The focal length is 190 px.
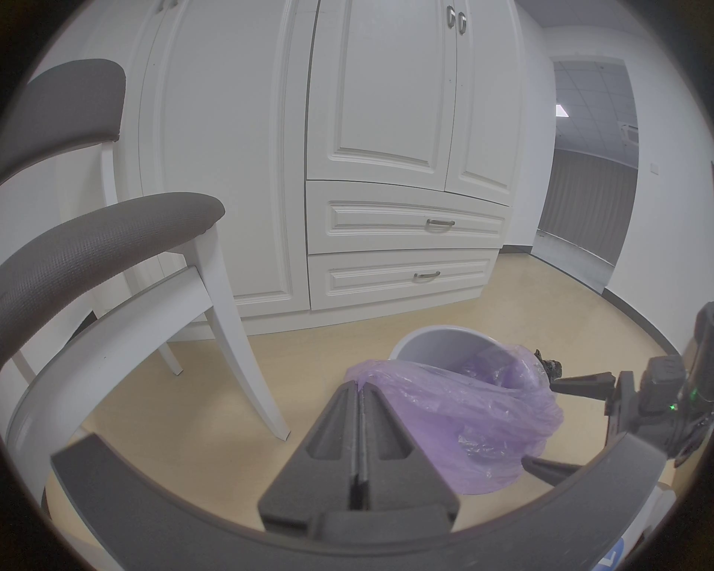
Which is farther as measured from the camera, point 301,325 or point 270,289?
point 301,325

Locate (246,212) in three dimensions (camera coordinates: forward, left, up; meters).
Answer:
(0.388, 0.252, 0.168)

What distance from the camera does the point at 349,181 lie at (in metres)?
0.426

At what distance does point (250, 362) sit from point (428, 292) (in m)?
0.637

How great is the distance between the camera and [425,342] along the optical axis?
0.300 meters

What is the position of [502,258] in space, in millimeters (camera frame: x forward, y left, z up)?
(1411, -1259, 234)

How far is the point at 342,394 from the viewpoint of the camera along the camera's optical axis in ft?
0.257

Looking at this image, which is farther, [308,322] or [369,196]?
[308,322]

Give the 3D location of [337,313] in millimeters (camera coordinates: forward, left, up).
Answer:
(625, 63, -89)

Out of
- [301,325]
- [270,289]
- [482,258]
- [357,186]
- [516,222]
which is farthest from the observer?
[516,222]

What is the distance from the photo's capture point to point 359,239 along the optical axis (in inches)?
19.92

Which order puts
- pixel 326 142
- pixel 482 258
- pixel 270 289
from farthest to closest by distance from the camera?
pixel 482 258, pixel 270 289, pixel 326 142

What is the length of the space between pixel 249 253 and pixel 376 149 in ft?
1.318

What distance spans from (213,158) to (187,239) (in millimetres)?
375

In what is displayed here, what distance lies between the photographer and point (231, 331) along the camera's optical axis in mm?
170

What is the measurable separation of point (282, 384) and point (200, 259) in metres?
0.417

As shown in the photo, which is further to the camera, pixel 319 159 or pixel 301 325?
pixel 301 325

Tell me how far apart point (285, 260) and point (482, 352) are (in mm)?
476

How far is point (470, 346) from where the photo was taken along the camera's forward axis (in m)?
0.297

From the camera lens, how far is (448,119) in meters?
0.400

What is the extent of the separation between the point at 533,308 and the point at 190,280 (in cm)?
125.5

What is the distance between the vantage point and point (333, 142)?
0.369 m

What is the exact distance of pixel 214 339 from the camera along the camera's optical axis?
1.739 feet
